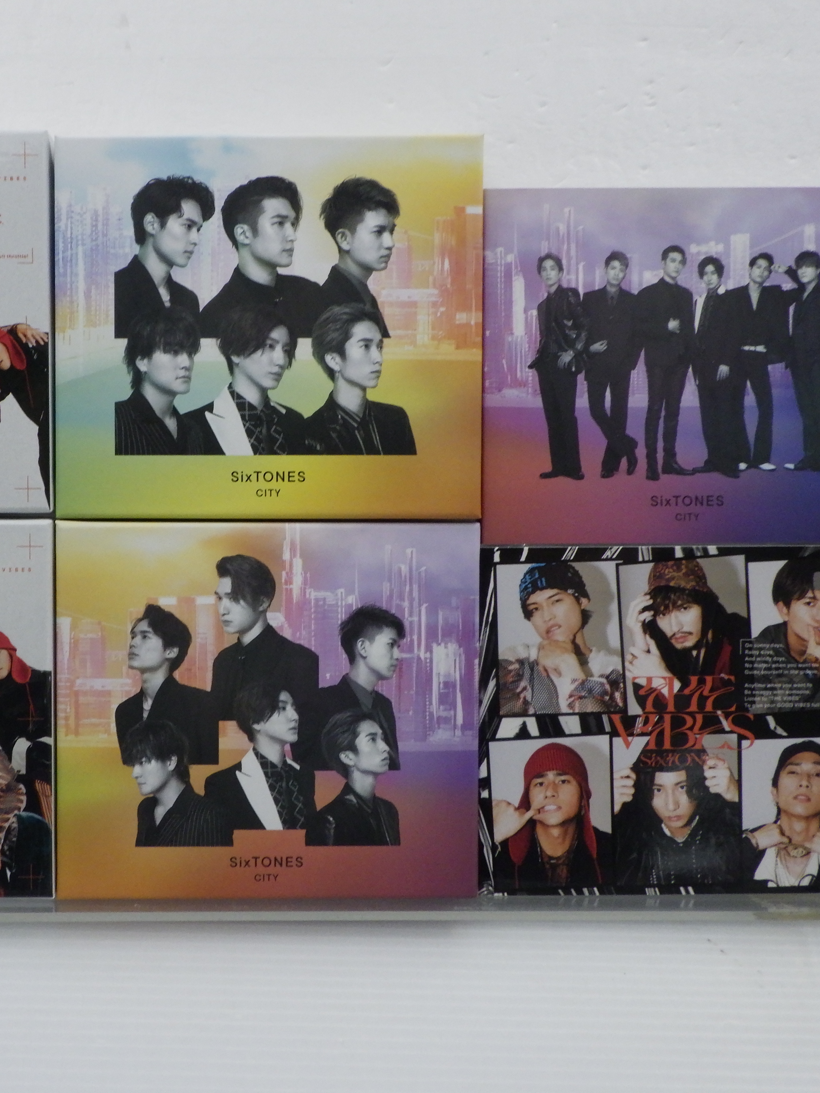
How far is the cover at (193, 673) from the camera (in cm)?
42.1
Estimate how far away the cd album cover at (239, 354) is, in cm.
41.8
